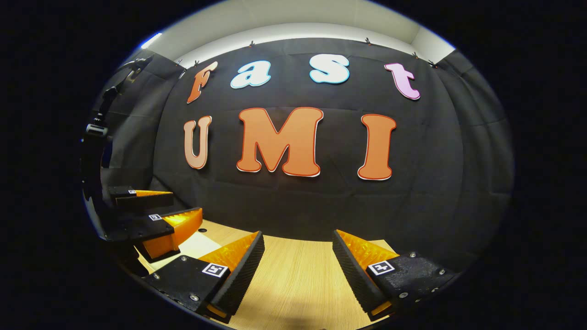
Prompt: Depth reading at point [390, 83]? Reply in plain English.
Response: Along the camera's viewing axis, point [390, 83] is 45.2 cm out.

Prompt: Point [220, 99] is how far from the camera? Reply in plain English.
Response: Seen from the camera, point [220, 99] lies at a depth of 59.2 cm.

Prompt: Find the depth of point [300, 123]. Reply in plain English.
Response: Point [300, 123] has a depth from the camera of 53.5 cm.

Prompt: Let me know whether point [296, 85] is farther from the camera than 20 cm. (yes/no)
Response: Yes.

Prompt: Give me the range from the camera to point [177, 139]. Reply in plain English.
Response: Point [177, 139] is at a depth of 65.2 cm.

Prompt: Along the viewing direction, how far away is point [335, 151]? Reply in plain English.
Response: Point [335, 151] is at a depth of 53.3 cm.

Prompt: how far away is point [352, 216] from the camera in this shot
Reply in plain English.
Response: Relative to the camera, point [352, 216] sits at a depth of 56.8 cm.

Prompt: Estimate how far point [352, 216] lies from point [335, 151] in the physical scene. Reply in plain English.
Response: Measured point to point, point [335, 151] and point [352, 216] are 31.8 cm apart.

